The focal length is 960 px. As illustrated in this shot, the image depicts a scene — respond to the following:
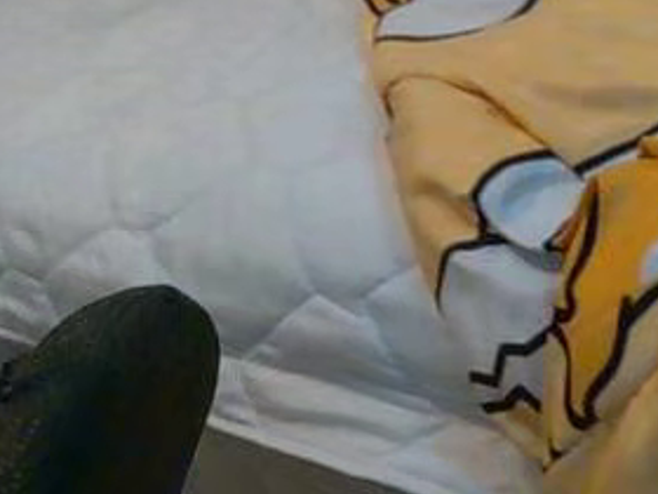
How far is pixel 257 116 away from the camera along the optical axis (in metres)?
0.66

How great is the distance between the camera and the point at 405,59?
23.66 inches

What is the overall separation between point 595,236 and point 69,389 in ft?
1.12

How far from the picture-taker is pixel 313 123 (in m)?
0.62

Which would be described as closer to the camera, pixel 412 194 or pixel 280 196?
pixel 412 194

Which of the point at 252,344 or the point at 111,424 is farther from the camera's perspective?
the point at 252,344

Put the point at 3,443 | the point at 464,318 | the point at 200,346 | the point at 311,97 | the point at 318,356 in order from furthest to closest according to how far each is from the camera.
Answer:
the point at 311,97, the point at 318,356, the point at 464,318, the point at 200,346, the point at 3,443

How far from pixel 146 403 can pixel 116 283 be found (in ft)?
1.85

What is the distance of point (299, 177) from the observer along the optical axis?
1.918 feet

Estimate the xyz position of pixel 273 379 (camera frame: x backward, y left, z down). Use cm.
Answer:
(-56.9, 3.2, 7.9)

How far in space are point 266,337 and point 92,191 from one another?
0.19 meters

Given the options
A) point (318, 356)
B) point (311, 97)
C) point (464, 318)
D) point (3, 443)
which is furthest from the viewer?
point (311, 97)

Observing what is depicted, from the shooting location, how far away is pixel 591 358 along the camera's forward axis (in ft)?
1.23

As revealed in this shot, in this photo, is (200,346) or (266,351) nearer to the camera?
(200,346)

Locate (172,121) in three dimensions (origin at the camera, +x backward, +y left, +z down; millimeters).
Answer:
(-697, 110, -89)

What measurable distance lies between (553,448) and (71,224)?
0.40 meters

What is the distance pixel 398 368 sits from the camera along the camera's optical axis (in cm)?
50.7

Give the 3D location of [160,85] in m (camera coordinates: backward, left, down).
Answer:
(-0.749, 0.127, -0.122)

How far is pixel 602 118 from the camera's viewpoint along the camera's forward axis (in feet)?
1.54

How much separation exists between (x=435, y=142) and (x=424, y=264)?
0.211 feet

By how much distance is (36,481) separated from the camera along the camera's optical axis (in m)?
0.07

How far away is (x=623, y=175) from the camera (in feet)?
1.30

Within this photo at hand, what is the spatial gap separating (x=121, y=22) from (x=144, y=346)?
848mm
